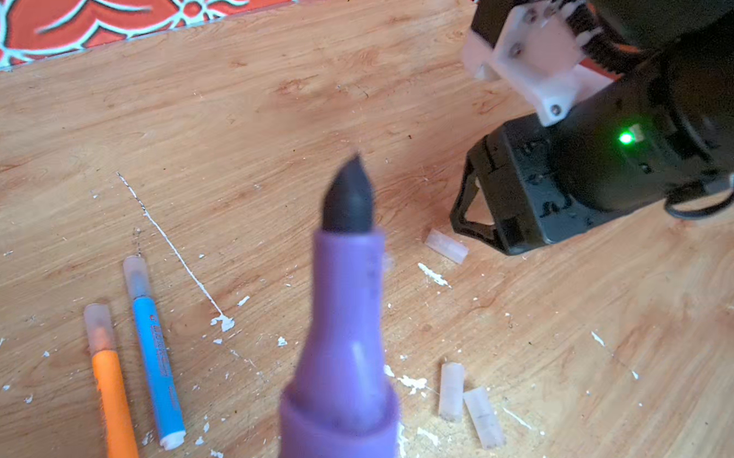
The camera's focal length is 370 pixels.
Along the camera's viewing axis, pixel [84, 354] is 22.8 cm out.
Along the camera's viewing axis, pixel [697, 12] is 13.2 cm out.
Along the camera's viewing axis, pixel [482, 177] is 23.3 cm out.
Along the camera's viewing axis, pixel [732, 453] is 28.9 cm out.
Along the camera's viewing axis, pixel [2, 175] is 29.0 cm out.
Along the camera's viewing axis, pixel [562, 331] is 31.8 cm out.
